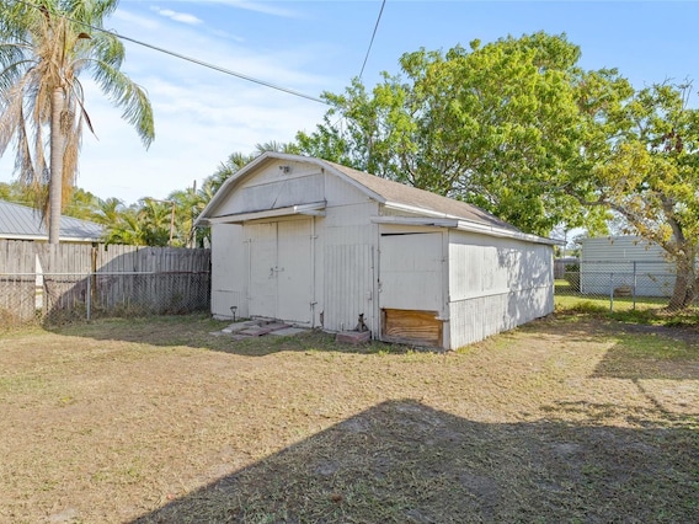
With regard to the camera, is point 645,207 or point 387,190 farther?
point 645,207

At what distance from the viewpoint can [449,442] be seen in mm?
3704

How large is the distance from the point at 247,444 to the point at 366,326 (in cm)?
454

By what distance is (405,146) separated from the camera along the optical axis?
54.3ft

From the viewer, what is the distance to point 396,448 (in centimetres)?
358

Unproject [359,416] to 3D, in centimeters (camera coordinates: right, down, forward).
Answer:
(12, 162, 431)

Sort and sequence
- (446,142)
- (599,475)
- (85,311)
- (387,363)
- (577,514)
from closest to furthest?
1. (577,514)
2. (599,475)
3. (387,363)
4. (85,311)
5. (446,142)

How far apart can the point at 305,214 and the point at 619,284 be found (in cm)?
1769

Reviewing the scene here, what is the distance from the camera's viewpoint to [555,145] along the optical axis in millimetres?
13613

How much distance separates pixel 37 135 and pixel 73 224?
11565mm

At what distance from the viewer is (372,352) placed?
708 centimetres

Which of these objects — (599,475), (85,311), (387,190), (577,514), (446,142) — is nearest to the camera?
(577,514)

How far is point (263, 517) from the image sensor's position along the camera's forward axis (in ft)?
8.61

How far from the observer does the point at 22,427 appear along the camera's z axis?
4.07 m

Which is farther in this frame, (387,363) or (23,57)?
(23,57)

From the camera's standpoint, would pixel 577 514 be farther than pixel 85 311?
No

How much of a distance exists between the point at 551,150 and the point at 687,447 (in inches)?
483

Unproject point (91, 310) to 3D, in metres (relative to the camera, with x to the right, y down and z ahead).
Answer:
(-6.52, 1.23, 10.68)

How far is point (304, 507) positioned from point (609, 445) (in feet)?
9.01

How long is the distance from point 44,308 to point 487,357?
9992mm

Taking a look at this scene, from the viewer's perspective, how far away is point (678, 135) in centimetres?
1133

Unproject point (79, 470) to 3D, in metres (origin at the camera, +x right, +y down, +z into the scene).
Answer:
(-2.07, 1.60, 3.24)

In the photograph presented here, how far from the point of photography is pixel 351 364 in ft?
20.7
